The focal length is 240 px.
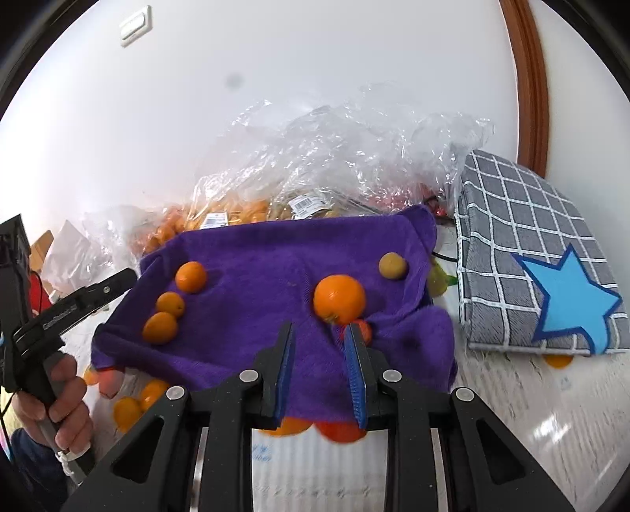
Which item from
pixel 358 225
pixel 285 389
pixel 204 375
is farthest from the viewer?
pixel 358 225

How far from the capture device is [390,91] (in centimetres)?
21.2

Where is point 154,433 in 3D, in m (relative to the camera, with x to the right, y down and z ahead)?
(-0.051, 0.051, 0.048)

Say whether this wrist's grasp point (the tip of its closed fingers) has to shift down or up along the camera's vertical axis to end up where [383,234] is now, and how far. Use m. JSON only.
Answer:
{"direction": "up", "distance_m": 0.074}

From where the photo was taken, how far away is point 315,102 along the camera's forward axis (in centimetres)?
35.9

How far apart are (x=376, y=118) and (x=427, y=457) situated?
302 mm

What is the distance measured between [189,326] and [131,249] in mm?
248

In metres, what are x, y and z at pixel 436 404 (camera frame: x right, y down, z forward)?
(0.040, 0.047, 0.066)

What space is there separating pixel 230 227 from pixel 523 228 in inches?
15.32

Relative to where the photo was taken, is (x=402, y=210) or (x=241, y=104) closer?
(x=402, y=210)

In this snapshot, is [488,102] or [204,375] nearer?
[204,375]

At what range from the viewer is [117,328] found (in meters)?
0.196

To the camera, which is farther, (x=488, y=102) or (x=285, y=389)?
(x=488, y=102)

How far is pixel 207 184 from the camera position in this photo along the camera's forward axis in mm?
392

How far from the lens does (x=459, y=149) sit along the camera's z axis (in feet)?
0.783

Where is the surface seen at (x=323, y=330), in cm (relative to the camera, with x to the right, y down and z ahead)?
(0.4, 5.2, 19.8)

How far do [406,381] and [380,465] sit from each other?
0.306 ft

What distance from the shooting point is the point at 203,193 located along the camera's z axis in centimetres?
39.4

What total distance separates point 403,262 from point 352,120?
0.175 m

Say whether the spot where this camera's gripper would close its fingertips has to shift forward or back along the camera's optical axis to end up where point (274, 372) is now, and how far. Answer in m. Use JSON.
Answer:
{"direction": "back", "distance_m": 0.048}

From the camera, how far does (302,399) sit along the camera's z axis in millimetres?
135

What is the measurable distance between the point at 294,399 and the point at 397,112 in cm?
30.7

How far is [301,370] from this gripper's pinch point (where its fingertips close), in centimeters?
6.5

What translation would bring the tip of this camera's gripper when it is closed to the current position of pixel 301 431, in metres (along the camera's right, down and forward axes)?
(-0.014, 0.076, 0.011)

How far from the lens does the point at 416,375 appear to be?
0.442 ft

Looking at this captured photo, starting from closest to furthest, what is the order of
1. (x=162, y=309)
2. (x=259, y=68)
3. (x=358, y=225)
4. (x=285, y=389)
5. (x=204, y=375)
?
(x=285, y=389) → (x=204, y=375) → (x=162, y=309) → (x=358, y=225) → (x=259, y=68)

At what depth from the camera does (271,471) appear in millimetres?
116
